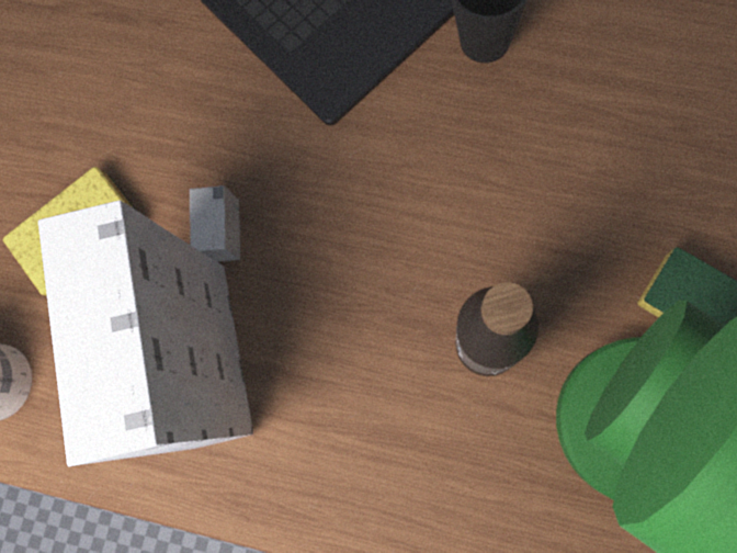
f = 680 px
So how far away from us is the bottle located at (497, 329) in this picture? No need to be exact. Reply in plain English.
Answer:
It's roughly 41 centimetres from the lens.
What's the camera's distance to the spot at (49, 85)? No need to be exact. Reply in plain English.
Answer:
Close to 74 centimetres.
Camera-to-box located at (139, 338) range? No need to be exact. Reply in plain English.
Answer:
Depth: 45 centimetres.
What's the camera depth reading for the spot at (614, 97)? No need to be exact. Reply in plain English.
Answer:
Looks like 67 centimetres.
